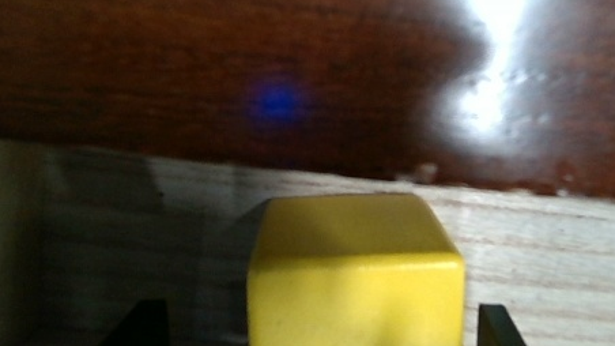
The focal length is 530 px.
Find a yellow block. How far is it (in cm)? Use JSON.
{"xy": [357, 275], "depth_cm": 11.7}
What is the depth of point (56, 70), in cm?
7.0
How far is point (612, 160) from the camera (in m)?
0.077
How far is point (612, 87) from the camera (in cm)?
7.5
